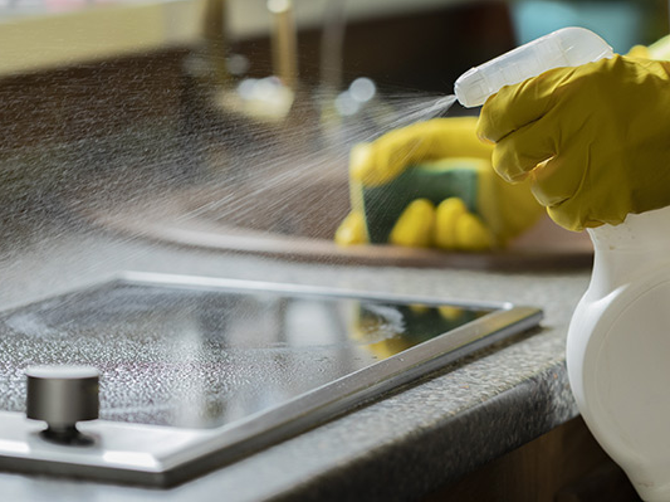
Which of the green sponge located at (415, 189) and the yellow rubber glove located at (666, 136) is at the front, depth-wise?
It looks like the yellow rubber glove is nearer.
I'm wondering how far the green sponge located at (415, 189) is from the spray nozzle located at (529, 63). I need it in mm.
448 mm
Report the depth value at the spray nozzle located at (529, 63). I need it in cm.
Maybe 90.6 cm.
